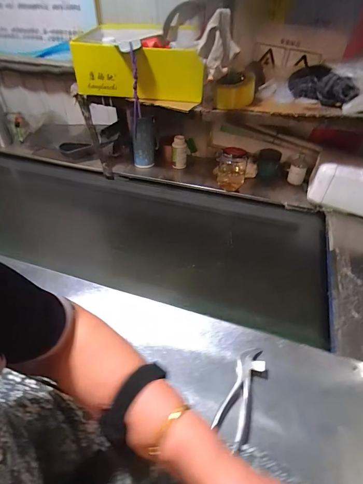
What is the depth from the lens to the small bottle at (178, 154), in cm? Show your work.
Edge pixels: (179, 135), (179, 169)
True size across the view ≈ 12.0 cm
Size in the image = 169 - 135 = 34 px
Focal length ≈ 300 px
Distance = focal length · true size / size in the image = 300 · 12.0 / 34 = 105.9 cm
